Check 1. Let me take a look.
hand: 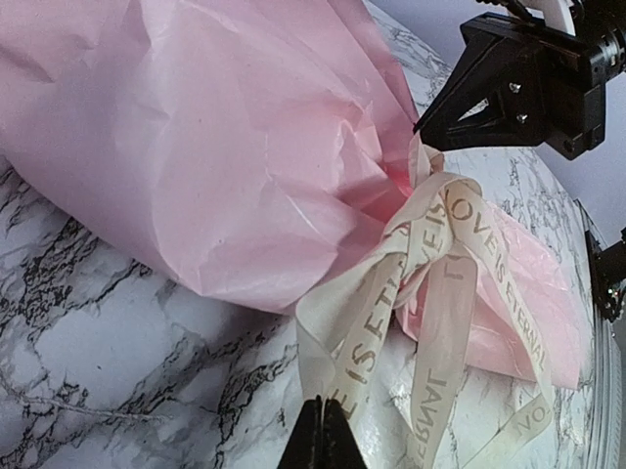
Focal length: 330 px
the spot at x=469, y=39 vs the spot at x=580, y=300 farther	the spot at x=580, y=300
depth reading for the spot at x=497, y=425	172 millimeters
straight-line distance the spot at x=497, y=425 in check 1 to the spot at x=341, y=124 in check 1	205 millimeters
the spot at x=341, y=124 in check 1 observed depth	135 millimeters
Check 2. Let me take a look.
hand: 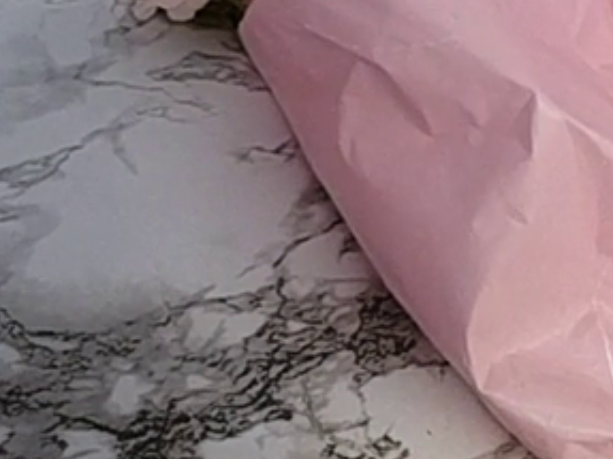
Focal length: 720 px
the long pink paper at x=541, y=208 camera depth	203 millimeters
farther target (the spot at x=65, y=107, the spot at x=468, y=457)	the spot at x=65, y=107
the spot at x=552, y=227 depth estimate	207 millimeters
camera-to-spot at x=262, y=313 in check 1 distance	144 millimeters
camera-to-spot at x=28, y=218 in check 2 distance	253 millimeters
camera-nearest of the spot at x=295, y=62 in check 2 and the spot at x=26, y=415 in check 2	the spot at x=26, y=415 in check 2
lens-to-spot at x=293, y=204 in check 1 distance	121 millimeters
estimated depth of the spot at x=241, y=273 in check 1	102 millimeters
